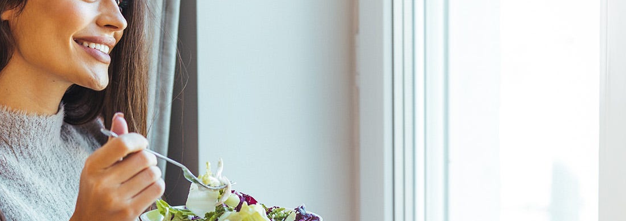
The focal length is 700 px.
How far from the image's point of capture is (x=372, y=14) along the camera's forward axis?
1518 mm

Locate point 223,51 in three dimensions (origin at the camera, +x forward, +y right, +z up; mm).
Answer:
(1440, -187, 123)

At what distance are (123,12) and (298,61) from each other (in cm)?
45

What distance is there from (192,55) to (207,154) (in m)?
0.21

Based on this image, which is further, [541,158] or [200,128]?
[200,128]

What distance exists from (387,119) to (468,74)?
0.22 m

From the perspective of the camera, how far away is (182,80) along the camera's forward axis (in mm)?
1456

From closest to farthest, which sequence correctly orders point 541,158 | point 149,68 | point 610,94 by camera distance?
point 610,94 → point 541,158 → point 149,68

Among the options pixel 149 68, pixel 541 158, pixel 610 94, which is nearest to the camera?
pixel 610 94

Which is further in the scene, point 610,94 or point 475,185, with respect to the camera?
point 475,185

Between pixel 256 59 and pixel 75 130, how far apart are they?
42 centimetres

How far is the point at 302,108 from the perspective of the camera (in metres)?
1.53

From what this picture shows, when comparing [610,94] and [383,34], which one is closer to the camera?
[610,94]

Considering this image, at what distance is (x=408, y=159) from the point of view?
4.89 ft

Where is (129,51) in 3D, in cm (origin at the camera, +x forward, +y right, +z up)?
(123, -33, 11)

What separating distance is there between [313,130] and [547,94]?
0.55 meters

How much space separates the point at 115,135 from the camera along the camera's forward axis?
2.51ft

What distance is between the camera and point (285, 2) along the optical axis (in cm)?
150

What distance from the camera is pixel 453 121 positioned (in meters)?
1.39

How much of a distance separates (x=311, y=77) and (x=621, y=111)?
2.34 feet

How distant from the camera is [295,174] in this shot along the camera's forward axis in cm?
153

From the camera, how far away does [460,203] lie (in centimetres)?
139

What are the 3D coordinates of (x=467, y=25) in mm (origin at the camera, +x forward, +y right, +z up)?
(1347, 291, 163)
